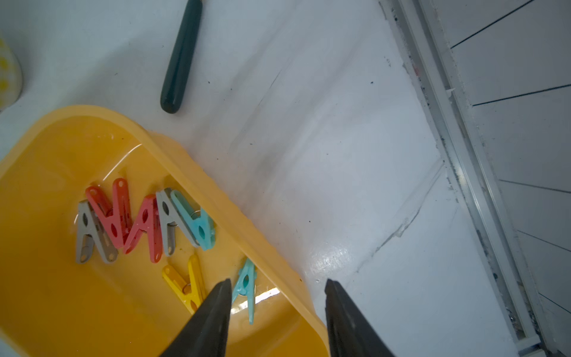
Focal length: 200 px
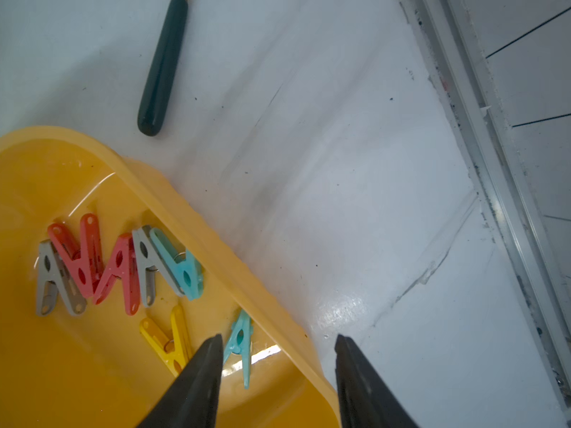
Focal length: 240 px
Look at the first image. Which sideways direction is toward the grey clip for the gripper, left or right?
Left.

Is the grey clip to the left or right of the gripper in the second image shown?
Left.

